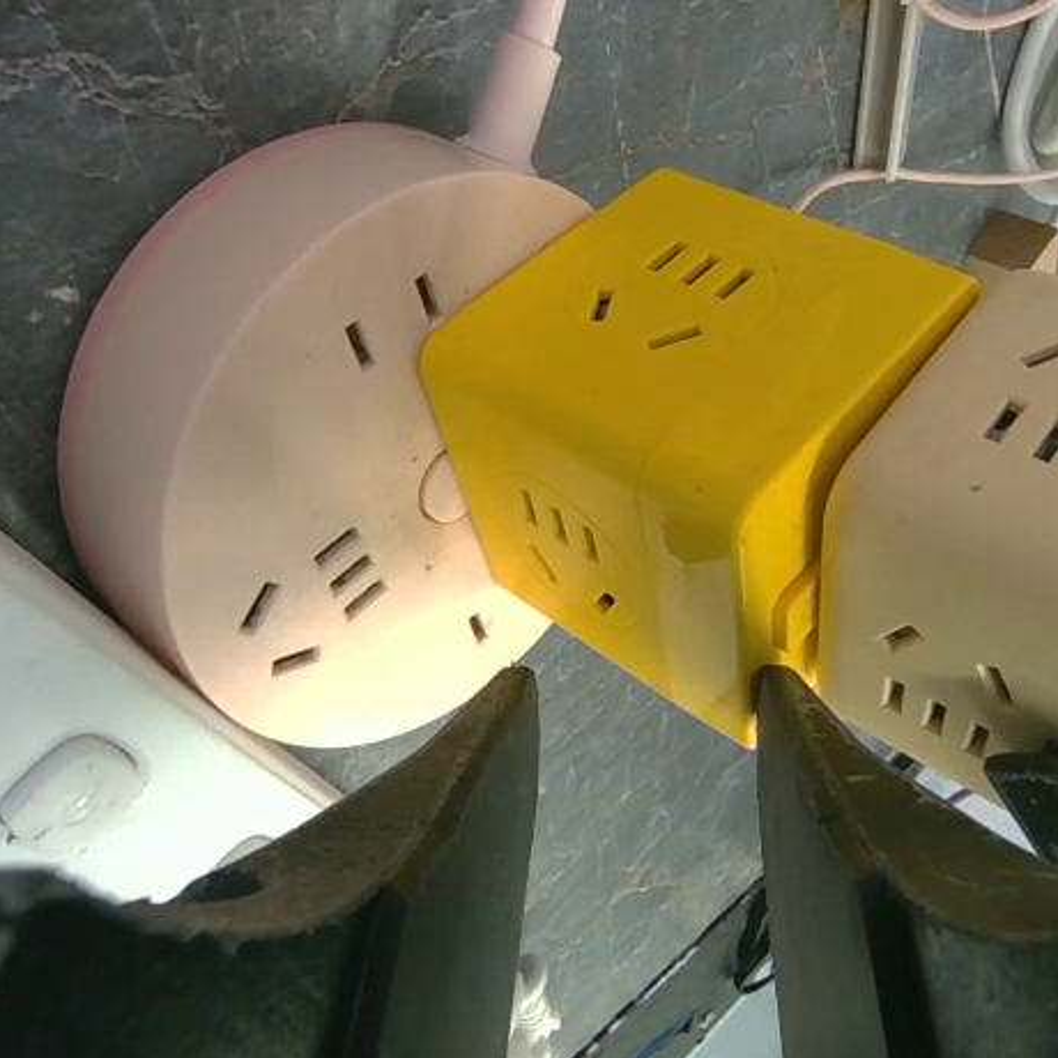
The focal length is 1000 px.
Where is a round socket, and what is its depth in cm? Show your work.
Position in the image: (281, 557)
Opposite edges: (282, 738), (344, 125)
Size in pixels = sqrt((344 - 282)**2 + (738 - 125)**2) = 616 px
Real size ~ 9.3 cm
Distance = focal length * real size / size in pixels = 1000 * 9.3 / 616 = 15.1 cm
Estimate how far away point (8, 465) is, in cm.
13.5
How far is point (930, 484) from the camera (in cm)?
12.1
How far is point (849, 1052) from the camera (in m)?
0.072
